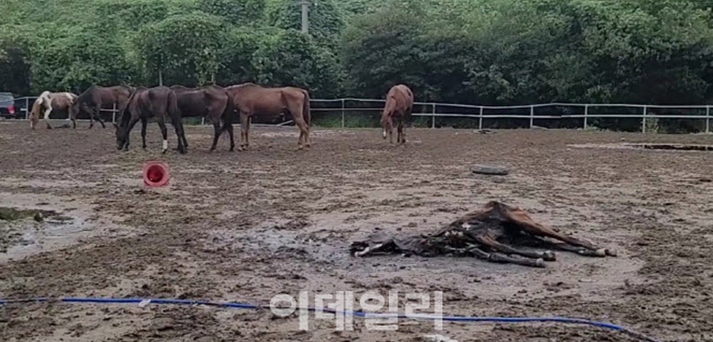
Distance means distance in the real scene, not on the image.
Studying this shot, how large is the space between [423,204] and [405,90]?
9139 mm

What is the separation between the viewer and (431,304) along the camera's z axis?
485 centimetres

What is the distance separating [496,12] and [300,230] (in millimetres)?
23789

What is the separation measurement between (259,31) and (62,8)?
47.2 feet

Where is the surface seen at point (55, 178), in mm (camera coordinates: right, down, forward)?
(-4347, 105, 11531)

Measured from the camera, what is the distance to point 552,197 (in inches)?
372

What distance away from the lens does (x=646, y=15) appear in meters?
25.2

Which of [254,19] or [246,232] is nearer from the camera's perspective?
[246,232]

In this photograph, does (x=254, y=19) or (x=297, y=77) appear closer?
(x=297, y=77)

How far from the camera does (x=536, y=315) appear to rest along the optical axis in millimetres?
4605

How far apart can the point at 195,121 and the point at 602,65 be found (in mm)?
14054

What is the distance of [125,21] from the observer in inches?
1395

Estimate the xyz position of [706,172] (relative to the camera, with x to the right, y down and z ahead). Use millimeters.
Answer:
(5356, 20, 12234)

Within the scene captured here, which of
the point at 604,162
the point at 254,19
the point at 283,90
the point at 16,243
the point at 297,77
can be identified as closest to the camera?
the point at 16,243

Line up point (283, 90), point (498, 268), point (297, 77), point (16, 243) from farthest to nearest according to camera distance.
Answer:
1. point (297, 77)
2. point (283, 90)
3. point (16, 243)
4. point (498, 268)

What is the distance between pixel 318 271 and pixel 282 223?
2072 millimetres

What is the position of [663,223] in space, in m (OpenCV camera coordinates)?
(2.98, 0.51, 7.74)

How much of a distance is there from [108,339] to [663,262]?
4.06m

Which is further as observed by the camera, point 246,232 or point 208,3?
point 208,3

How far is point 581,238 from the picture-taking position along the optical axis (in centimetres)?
690

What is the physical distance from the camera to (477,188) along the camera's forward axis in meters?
10.2

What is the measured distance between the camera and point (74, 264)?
604cm

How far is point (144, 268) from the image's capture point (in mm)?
5867
